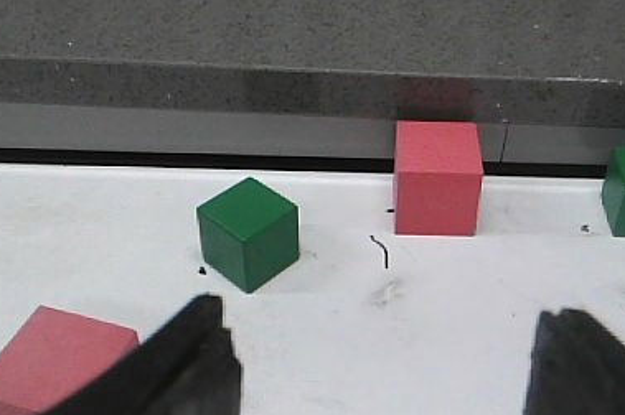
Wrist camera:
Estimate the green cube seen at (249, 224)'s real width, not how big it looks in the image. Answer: 70 millimetres
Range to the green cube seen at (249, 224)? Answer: 520 millimetres
